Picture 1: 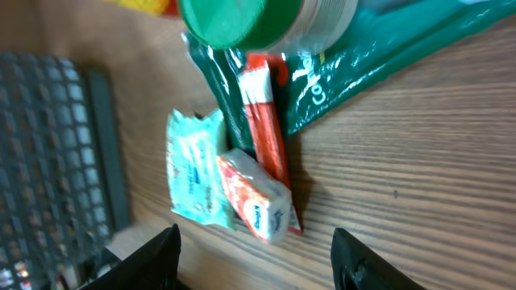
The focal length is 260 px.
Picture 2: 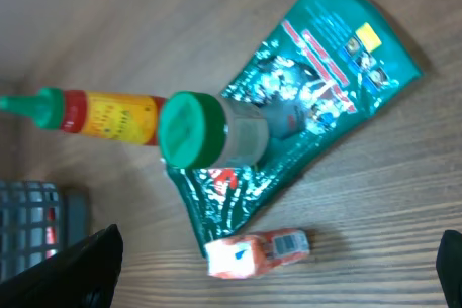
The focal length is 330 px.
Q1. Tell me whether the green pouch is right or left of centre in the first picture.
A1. right

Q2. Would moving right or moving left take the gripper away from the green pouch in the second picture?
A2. left

